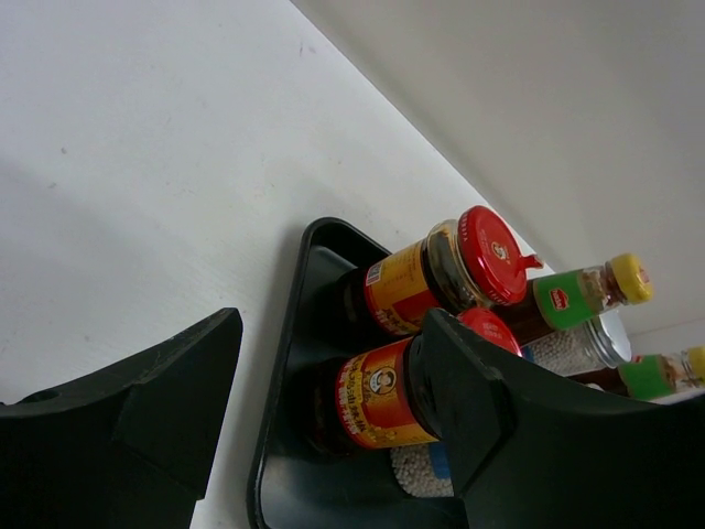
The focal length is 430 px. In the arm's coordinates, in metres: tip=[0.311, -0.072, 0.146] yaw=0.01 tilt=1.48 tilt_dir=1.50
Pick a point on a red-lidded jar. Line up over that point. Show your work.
Red-lidded jar: at (468, 265)
Going straight down, the gripper lands at: (167, 398)
Offset right in the picture ≈ 0.108 m
Offset up in the picture ≈ 0.072 m
Picture right, in the arm's axes = (cos(yaw), sin(yaw)) = (cos(0.01), sin(0.01)) = (1.000, 0.010)
Picture up, in the arm's axes = (-sin(yaw), cos(yaw)) = (-0.010, 1.000)
Move = offset right × picture right + offset up × picture up = 0.108 × (1.000, 0.010) + 0.072 × (-0.010, 1.000) = (0.107, 0.073) m
Target = tip + move = (0.311, -0.072) + (0.107, 0.073) = (0.418, 0.001) m
Length of the move = √(0.107² + 0.073²) = 0.130 m
Lined up to begin with (within 0.02 m)? 0.130 ≥ 0.02, so no
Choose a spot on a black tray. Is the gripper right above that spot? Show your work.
Black tray: at (297, 490)
Going straight down, the gripper lands at: (167, 398)
Offset right in the picture ≈ 0.092 m
Offset up in the picture ≈ -0.039 m
Picture right, in the arm's axes = (cos(yaw), sin(yaw)) = (cos(0.01), sin(0.01)) = (1.000, 0.010)
Picture up, in the arm's axes = (-sin(yaw), cos(yaw)) = (-0.010, 1.000)
Move = offset right × picture right + offset up × picture up = 0.092 × (1.000, 0.010) + (-0.039) × (-0.010, 1.000) = (0.092, -0.038) m
Target = tip + move = (0.311, -0.072) + (0.092, -0.038) = (0.403, -0.110) m
Length of the move = √(0.092² + (-0.038)²) = 0.100 m
Lined up (within 0.02 m)? 0.100 ≥ 0.02, so no
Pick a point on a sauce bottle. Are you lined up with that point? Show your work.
Sauce bottle: at (564, 300)
Going straight down, the gripper lands at: (167, 398)
Offset right in the picture ≈ 0.197 m
Offset up in the picture ≈ 0.074 m
Picture right, in the arm's axes = (cos(yaw), sin(yaw)) = (cos(0.01), sin(0.01)) = (1.000, 0.010)
Picture up, in the arm's axes = (-sin(yaw), cos(yaw)) = (-0.010, 1.000)
Move = offset right × picture right + offset up × picture up = 0.197 × (1.000, 0.010) + 0.074 × (-0.010, 1.000) = (0.196, 0.076) m
Target = tip + move = (0.311, -0.072) + (0.196, 0.076) = (0.507, 0.004) m
Length of the move = √(0.196² + 0.076²) = 0.210 m
Lined up (within 0.02 m)? 0.210 ≥ 0.02, so no
